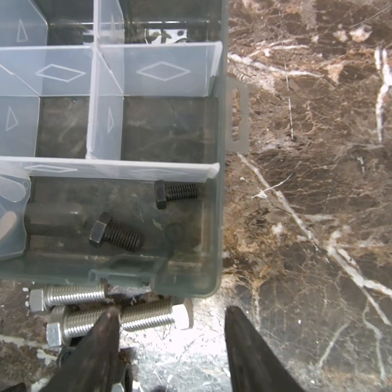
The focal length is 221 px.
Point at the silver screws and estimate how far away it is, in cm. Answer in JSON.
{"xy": [69, 295], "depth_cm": 15.7}
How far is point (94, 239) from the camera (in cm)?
15.0
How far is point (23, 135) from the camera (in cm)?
16.9
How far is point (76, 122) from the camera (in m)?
0.19
